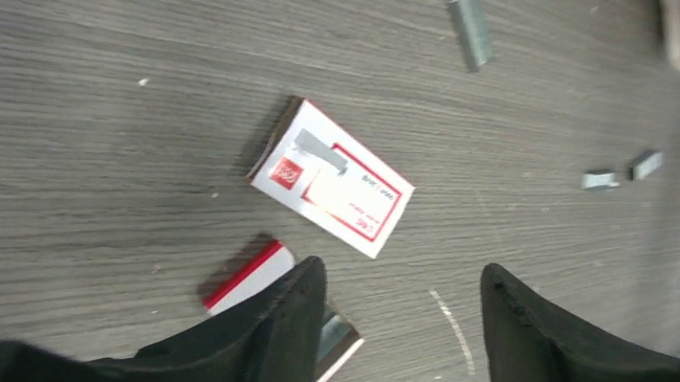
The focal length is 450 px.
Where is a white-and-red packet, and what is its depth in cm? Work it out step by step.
Location: (333, 180)
Endpoints: (309, 220), (357, 141)
Span in the image = √((357 - 309)² + (220 - 141)²) = 92 px
True span ≈ 3.8 cm
Depth = focal length × true span / span in the image = 450 × 3.8 / 92 = 18.6 cm
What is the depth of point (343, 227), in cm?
19.6
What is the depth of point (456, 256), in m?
0.260
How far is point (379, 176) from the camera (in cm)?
20.1
